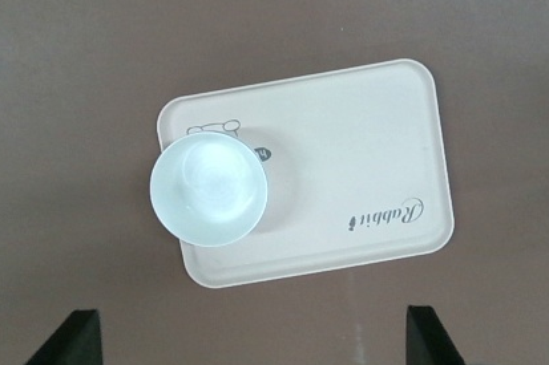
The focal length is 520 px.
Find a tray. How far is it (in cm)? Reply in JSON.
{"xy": [347, 142], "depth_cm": 57.1}
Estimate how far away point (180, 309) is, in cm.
59.5
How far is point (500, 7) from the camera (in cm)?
55.5
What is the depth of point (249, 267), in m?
0.587
